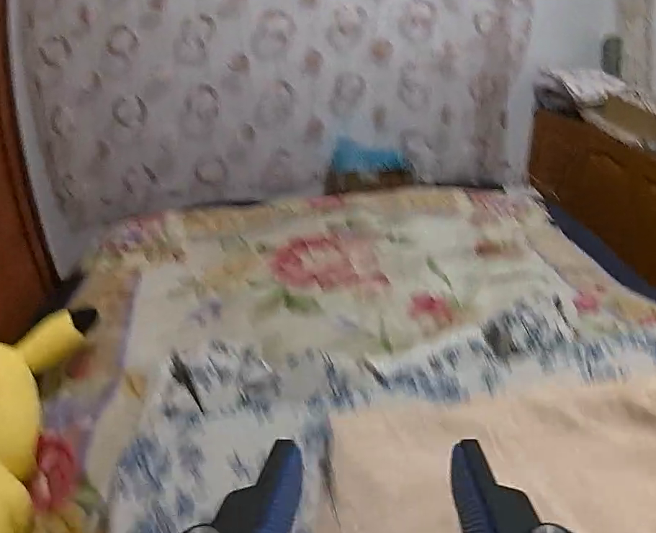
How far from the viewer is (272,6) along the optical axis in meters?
1.610

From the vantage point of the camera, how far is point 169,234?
1146 mm

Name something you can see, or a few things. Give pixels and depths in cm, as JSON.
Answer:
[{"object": "bed", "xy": [353, 262], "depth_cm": 103.1}, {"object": "blue-and-white floral cloth", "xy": [209, 436], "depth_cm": 27.2}]

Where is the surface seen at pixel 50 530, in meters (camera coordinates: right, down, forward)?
(-0.356, 0.299, 0.392)

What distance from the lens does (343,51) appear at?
1766 mm

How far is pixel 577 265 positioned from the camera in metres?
1.029

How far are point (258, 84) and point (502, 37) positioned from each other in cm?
113.0

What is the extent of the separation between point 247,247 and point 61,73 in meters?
1.293

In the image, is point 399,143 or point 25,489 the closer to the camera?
point 25,489

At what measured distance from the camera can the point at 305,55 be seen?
68.73 inches

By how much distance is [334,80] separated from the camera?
1821 mm

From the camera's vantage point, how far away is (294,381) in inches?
23.20

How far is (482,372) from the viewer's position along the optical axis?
313 mm

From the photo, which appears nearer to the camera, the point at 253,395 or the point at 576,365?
the point at 576,365

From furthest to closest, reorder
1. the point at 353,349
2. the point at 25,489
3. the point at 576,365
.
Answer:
the point at 353,349 → the point at 25,489 → the point at 576,365

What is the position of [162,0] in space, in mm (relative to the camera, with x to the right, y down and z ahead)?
(-697, -1114, 1489)

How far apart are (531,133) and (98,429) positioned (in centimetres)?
228.3

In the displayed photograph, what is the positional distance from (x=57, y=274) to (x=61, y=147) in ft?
3.157
